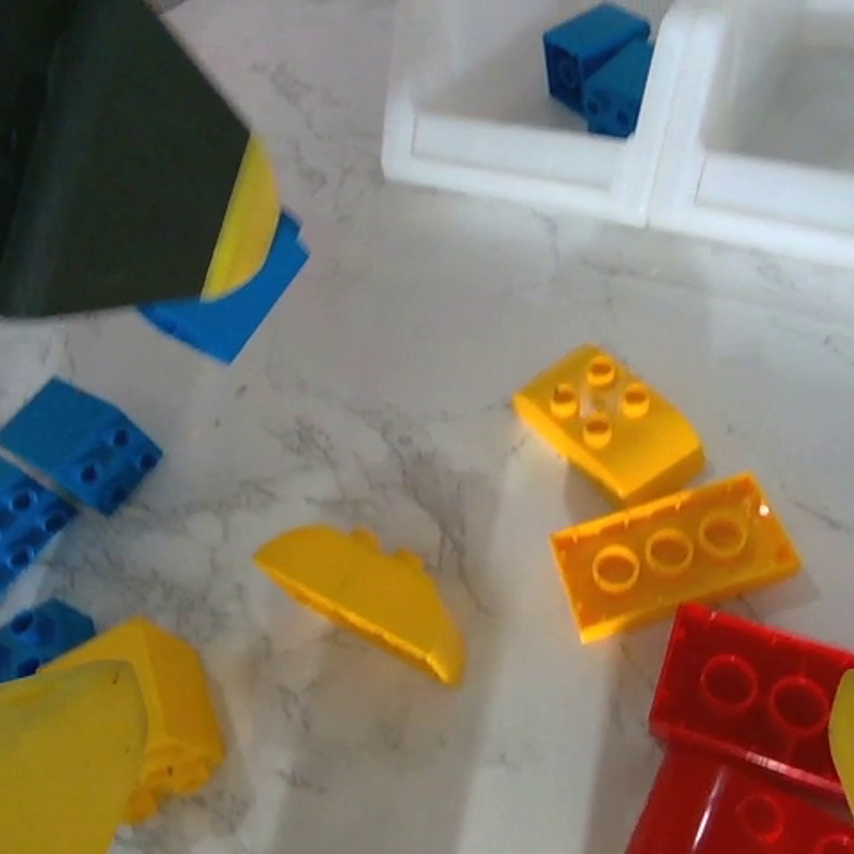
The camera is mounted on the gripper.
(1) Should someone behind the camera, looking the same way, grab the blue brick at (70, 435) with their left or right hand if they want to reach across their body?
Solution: Right.
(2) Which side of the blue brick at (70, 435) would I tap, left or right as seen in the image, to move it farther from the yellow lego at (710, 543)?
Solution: Right.
